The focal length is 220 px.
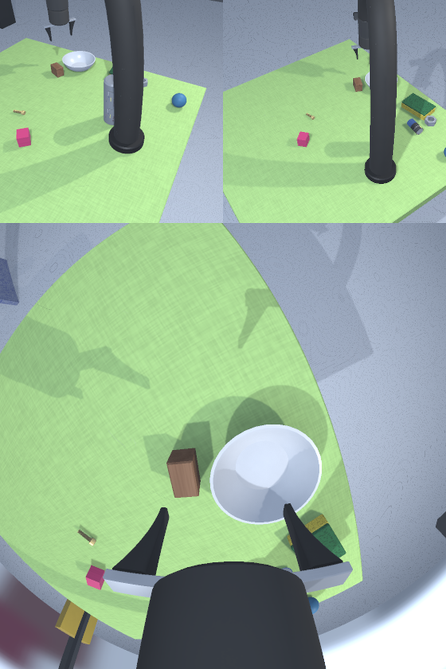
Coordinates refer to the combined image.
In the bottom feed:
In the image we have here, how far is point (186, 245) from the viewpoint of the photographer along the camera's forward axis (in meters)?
0.148

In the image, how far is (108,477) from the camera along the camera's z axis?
0.240m

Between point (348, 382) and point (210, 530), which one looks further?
point (348, 382)

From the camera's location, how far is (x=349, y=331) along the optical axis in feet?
3.224

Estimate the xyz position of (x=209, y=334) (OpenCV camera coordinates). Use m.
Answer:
(-0.013, -0.107, 0.186)

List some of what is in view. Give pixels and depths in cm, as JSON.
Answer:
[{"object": "block", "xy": [184, 472], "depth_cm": 20.1}, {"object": "bolt", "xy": [88, 537], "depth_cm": 27.3}, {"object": "bowl", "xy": [265, 473], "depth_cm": 23.9}, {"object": "ball", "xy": [313, 605], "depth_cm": 33.6}]

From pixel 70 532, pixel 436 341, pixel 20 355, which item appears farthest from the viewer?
pixel 436 341

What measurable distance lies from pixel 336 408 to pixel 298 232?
3.632ft

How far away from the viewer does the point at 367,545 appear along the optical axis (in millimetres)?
1671

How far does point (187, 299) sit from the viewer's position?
0.172 meters

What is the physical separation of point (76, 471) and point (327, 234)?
1623 millimetres

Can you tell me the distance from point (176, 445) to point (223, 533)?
139 millimetres

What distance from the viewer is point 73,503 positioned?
25.6 centimetres

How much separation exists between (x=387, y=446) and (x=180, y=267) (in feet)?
5.515

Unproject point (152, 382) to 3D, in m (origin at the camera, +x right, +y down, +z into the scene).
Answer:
(-0.071, -0.063, 0.202)

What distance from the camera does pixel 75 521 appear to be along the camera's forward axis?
0.268 meters

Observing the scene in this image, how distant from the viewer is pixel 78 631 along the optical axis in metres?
0.873

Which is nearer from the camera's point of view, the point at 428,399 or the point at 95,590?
the point at 95,590
